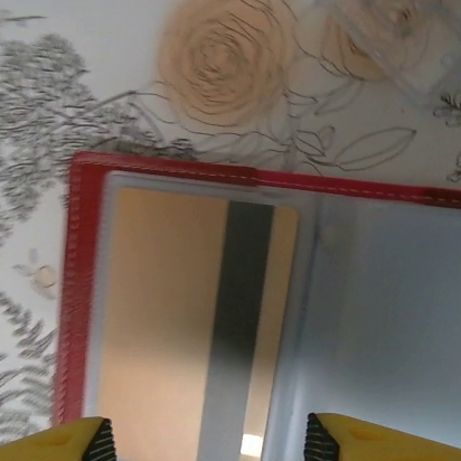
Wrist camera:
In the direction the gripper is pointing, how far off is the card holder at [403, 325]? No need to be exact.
Around 0.02 m to go.
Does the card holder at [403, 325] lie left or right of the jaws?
From what I can see, right.
